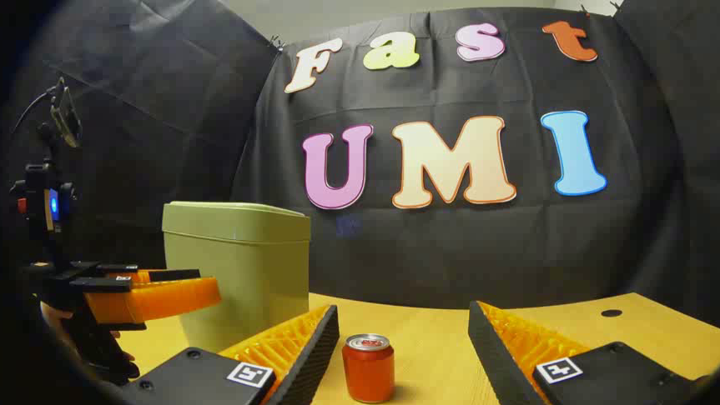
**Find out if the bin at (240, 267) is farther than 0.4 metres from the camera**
no

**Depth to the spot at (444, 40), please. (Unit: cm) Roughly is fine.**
Around 86 centimetres.

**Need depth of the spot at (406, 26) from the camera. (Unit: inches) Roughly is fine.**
37 inches, roughly.

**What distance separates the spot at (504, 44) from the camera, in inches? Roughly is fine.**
Close to 29 inches.

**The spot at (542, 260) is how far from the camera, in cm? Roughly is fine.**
Roughly 61 centimetres.

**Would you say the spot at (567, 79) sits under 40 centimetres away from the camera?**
no

